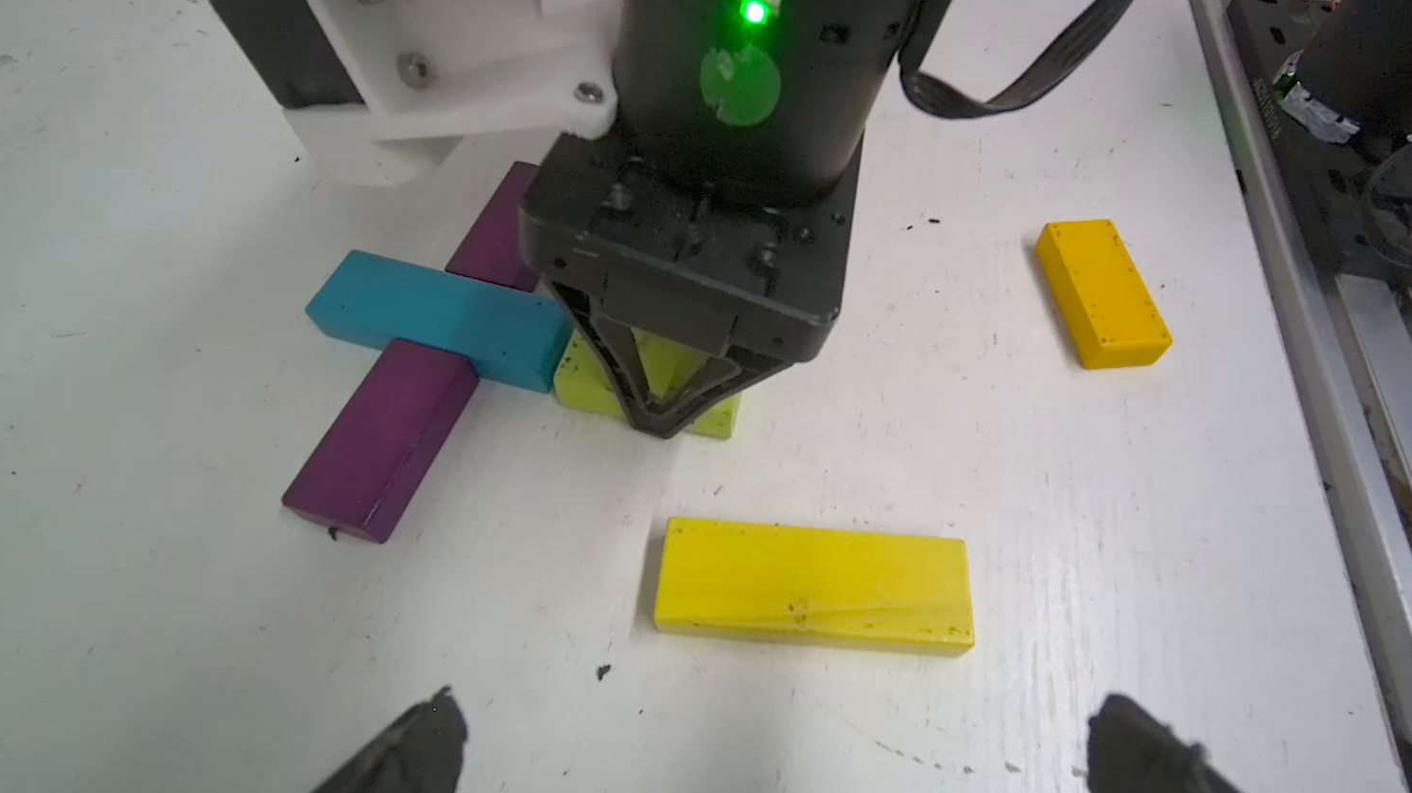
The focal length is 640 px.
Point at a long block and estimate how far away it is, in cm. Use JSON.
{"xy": [359, 477], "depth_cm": 19.6}
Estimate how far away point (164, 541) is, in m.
0.198
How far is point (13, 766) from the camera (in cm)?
16.6
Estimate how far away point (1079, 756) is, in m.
0.177
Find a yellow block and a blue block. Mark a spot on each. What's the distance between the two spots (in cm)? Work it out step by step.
Yellow block: at (780, 584), depth ≈ 18.5 cm
Blue block: at (385, 301), depth ≈ 23.0 cm
Offset in the image plane ≈ 16.2 cm
Depth offset = 23.0 - 18.5 = 4.5 cm
Straight-line distance = √(offset in the image plane² + depth offset²) = √(16.2² + 4.5²) = 16.8 cm
